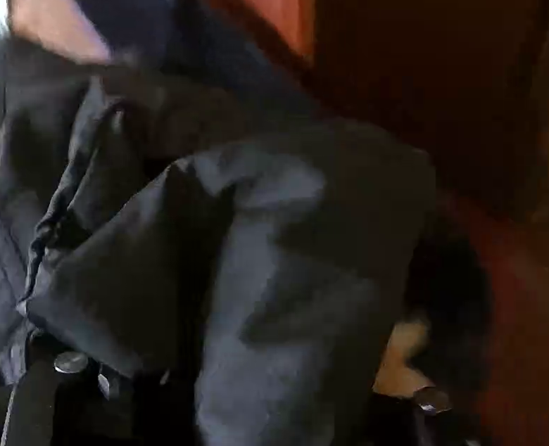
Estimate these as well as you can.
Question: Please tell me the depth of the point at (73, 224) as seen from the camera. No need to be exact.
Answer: 10 centimetres

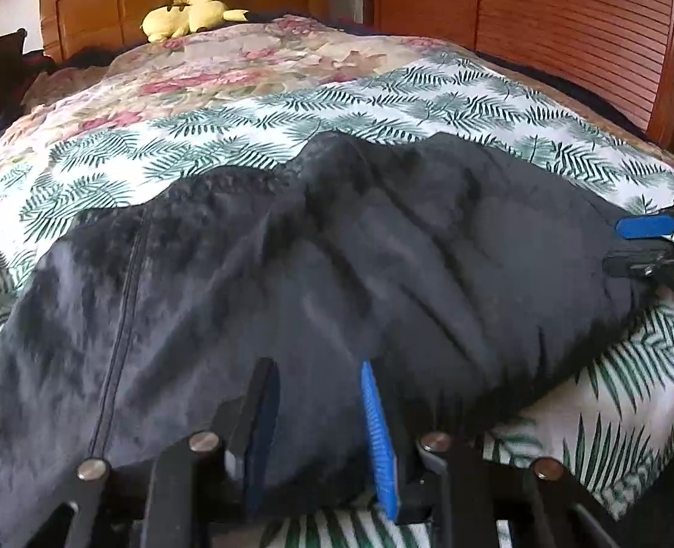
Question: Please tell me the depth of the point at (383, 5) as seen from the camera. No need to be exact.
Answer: 140 centimetres

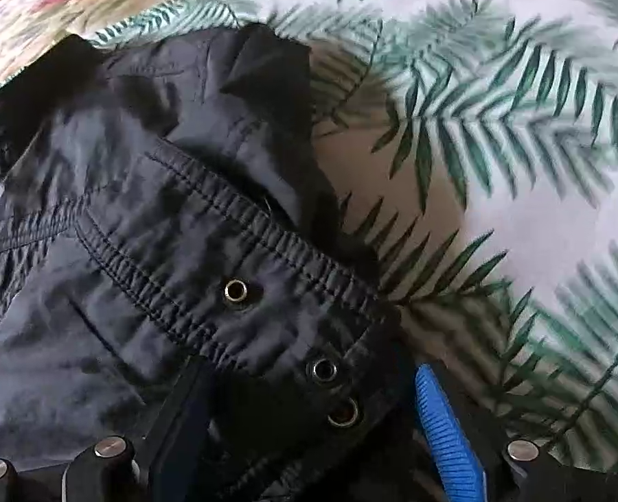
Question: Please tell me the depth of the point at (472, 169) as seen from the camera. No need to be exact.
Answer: 18 centimetres

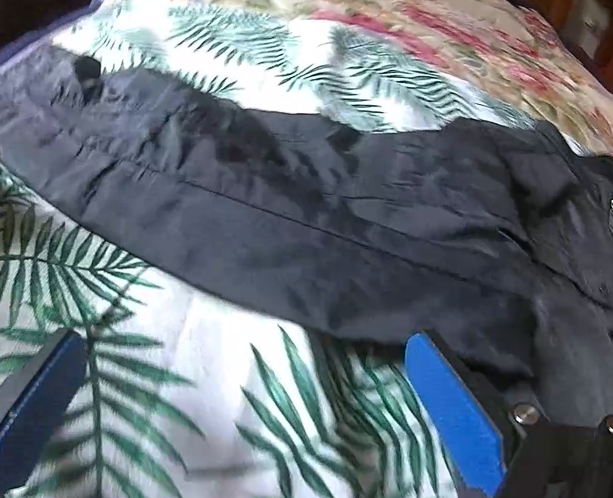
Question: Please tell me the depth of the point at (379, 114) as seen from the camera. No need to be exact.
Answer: 31 centimetres

